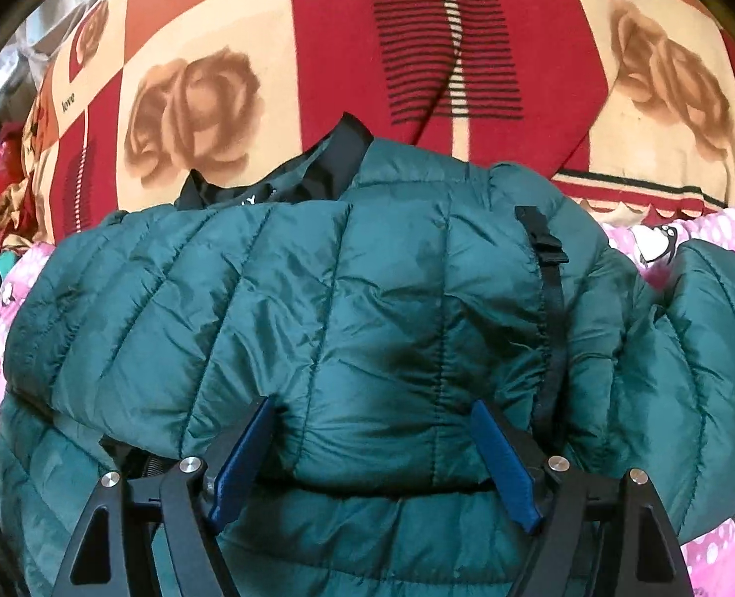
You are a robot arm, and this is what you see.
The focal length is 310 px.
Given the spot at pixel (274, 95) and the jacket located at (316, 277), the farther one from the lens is the spot at pixel (274, 95).
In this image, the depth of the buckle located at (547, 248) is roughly 120 mm.
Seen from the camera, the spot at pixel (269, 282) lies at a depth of 130 mm.
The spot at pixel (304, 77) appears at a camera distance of 201 mm.
